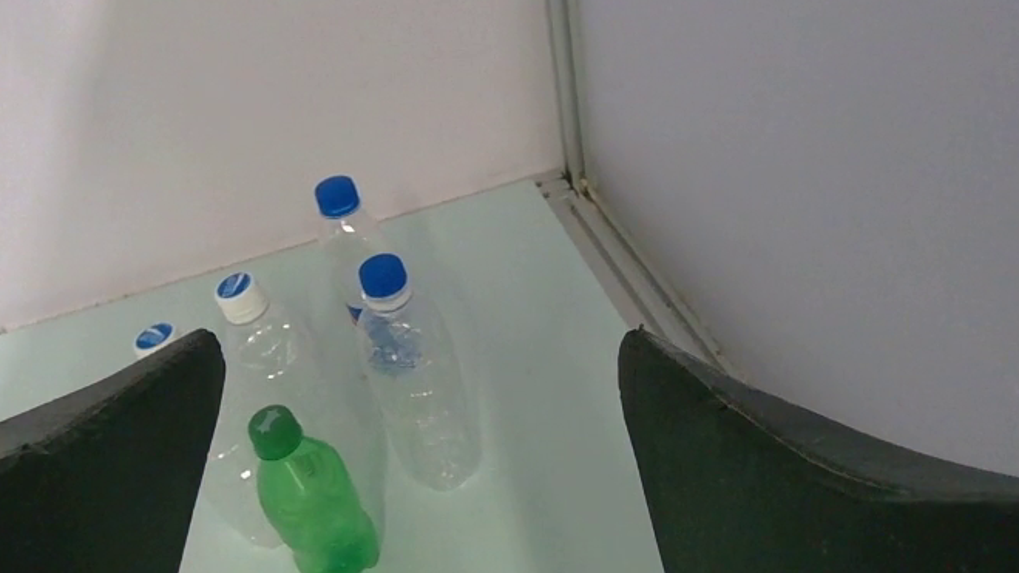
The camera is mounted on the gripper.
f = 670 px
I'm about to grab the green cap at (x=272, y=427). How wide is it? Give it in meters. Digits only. 0.029
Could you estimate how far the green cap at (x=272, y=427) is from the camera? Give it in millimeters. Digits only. 404
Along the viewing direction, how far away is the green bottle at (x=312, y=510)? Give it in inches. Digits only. 16.6
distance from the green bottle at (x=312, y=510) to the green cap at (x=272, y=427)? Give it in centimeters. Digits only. 6.4
